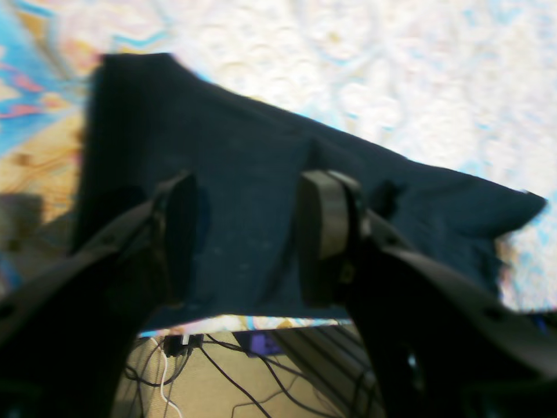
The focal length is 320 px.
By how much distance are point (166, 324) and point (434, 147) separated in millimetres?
341

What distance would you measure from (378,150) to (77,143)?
0.847ft

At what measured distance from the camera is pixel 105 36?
7.53 inches

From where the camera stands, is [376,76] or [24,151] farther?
[376,76]

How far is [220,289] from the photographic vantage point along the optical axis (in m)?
0.241

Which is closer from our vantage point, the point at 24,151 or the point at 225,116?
the point at 24,151

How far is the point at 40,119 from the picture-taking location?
180 millimetres

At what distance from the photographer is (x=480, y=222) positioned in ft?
1.285

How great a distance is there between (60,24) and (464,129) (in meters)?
0.423

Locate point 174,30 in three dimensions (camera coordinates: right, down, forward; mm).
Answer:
(-72, -122, 212)

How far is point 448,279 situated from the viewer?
0.228 ft

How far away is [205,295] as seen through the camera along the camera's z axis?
0.774 ft

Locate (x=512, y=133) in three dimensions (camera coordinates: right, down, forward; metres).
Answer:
(0.327, -0.106, 0.465)

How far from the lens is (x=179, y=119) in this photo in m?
0.211

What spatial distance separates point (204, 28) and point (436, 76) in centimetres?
26.6

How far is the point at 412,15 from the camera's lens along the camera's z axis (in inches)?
12.95

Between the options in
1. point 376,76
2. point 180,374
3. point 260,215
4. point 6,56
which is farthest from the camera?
point 180,374

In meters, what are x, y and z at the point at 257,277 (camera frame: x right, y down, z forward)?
(-0.017, 0.056, 0.253)

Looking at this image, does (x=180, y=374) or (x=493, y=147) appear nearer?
(x=493, y=147)

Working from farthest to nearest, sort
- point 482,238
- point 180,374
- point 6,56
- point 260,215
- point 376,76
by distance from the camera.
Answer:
point 180,374 > point 482,238 > point 376,76 > point 260,215 > point 6,56

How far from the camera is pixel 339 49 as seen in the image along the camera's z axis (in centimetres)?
28.6

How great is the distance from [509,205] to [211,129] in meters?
0.384

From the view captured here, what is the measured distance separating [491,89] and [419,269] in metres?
0.455
